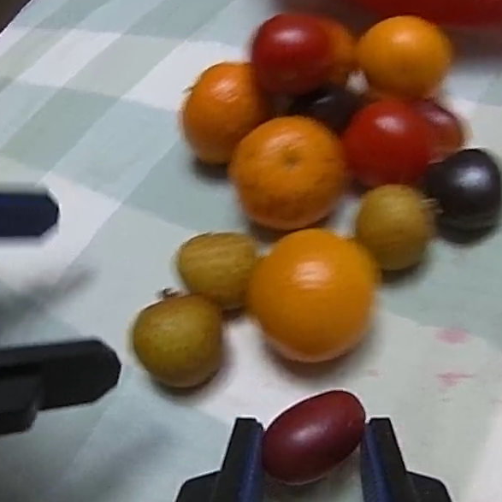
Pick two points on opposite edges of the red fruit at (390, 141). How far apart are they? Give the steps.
Real size ≈ 3.0 cm
Endpoints: (344, 145), (431, 139)
Apparent size = √((431 − 344)² + (145 − 139)²) = 87 px
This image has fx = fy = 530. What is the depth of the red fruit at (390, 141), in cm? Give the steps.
Depth = focal length × real size / apparent size = 530 × 3.0 / 87 = 18.3 cm
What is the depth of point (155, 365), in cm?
14.3
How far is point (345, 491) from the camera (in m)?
0.136
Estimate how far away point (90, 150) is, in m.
0.223
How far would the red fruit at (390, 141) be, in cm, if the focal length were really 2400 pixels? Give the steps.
Depth = focal length × real size / apparent size = 2400 × 3.0 / 87 = 82.8 cm
